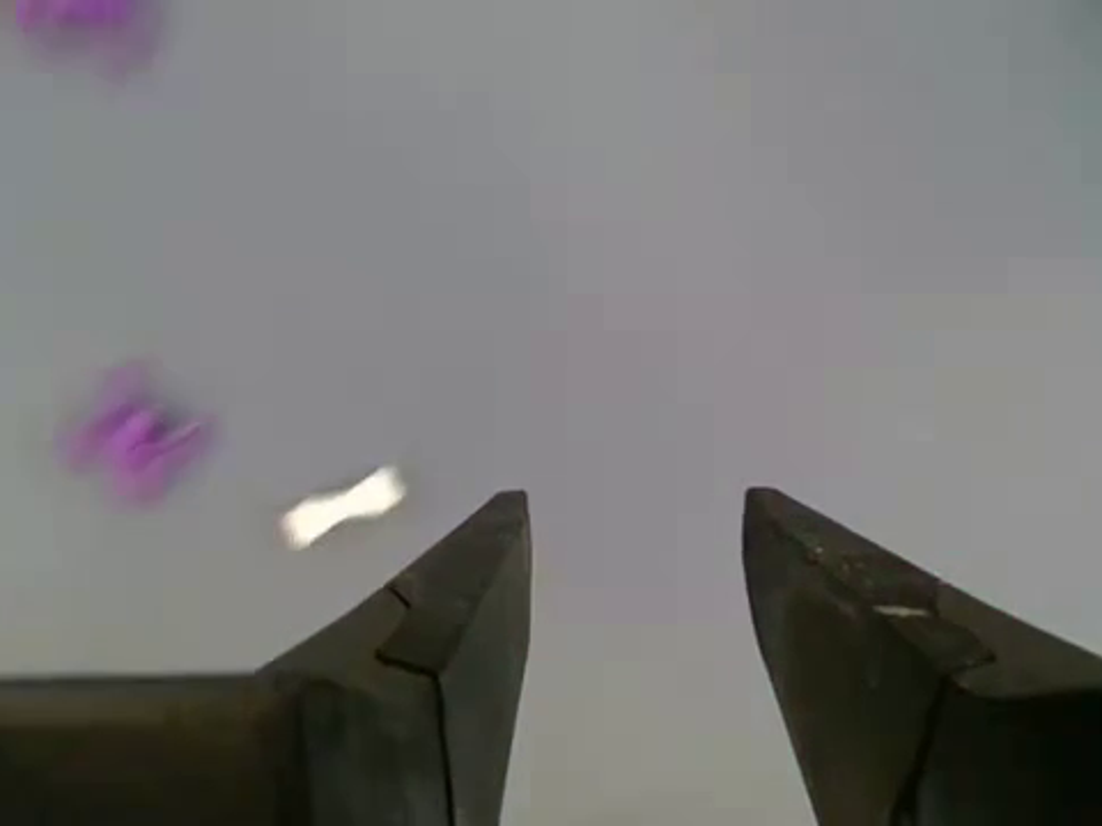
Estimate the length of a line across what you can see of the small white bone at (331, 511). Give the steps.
Physical span ≈ 3.2 cm
Edge pixels: (283, 532), (403, 481)
Span in pixels = √((403 − 283)² + (532 − 481)²) = 130 px
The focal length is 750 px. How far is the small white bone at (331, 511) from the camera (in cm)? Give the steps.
Distance = focal length × physical span ÷ span in pixels = 750 × 3.2 ÷ 130 = 18.5 cm
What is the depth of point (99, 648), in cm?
18.3
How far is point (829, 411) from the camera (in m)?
0.193
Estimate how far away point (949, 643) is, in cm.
6.3
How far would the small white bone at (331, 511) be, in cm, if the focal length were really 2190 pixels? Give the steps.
Distance = focal length × physical span ÷ span in pixels = 2190 × 3.2 ÷ 130 = 53.9 cm
